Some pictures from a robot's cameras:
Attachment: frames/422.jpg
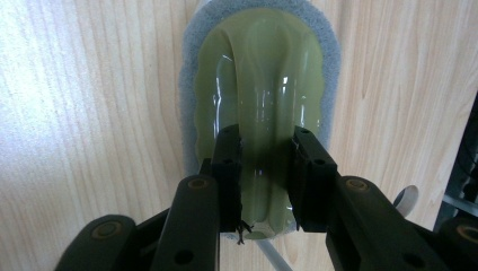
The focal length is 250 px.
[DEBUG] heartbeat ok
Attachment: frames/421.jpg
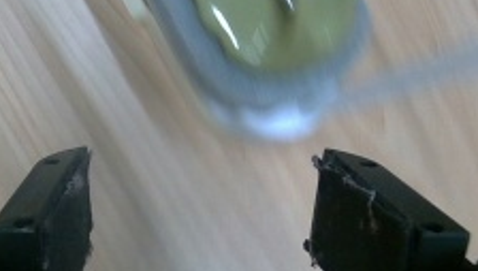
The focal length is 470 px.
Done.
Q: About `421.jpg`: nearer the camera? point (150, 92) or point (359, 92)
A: Point (150, 92)
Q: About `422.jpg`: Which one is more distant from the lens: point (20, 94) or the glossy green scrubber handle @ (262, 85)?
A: Point (20, 94)
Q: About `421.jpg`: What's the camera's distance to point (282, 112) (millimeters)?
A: Approximately 200 mm
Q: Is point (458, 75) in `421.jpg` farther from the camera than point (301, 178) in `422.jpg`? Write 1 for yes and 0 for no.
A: 1
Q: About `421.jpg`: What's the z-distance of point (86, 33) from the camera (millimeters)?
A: Approximately 188 mm
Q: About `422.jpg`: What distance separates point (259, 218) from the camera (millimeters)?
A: Approximately 98 mm
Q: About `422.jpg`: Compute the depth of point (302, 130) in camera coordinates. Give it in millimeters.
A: Approximately 96 mm
